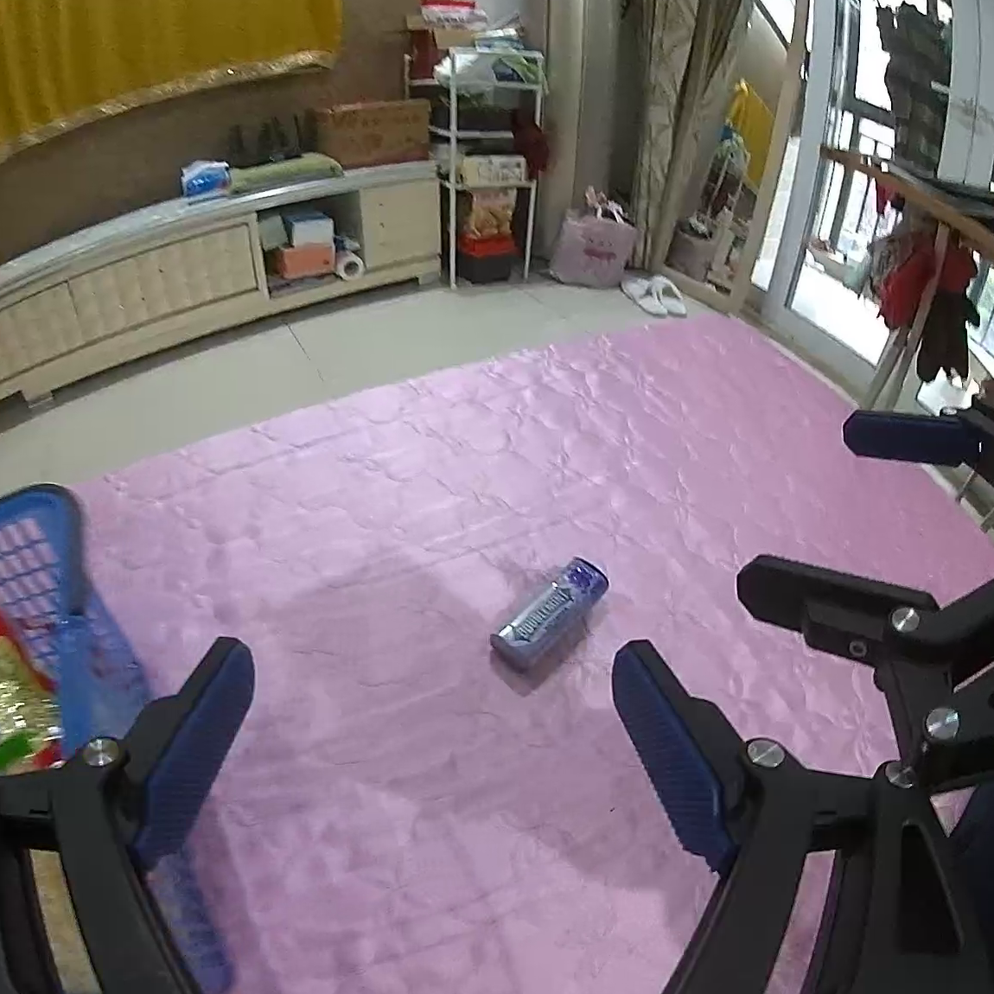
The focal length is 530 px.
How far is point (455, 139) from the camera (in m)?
1.25
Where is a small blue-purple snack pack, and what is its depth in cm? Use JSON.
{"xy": [549, 612], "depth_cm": 29.2}
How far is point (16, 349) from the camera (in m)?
1.06
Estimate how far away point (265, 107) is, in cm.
123.8
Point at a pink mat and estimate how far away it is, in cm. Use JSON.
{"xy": [507, 455], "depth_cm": 41.3}
